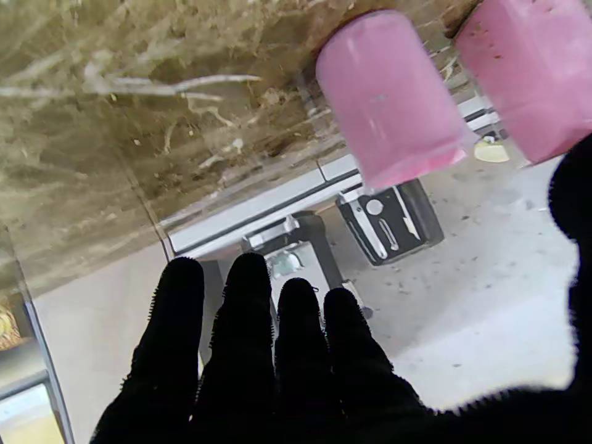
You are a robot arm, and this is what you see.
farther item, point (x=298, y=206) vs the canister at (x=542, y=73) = point (x=298, y=206)
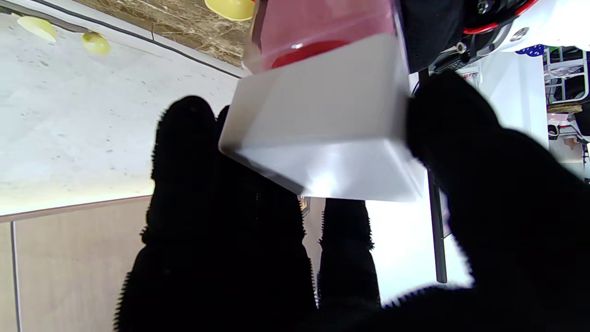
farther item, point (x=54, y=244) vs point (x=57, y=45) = point (x=57, y=45)
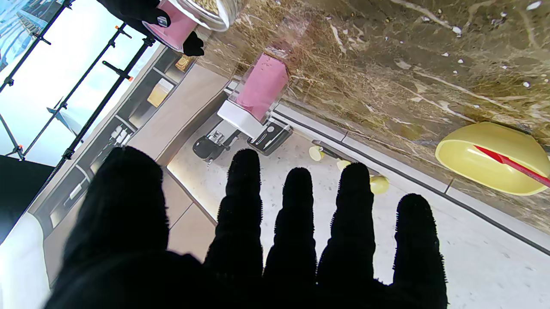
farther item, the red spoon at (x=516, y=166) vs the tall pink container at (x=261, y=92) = tall pink container
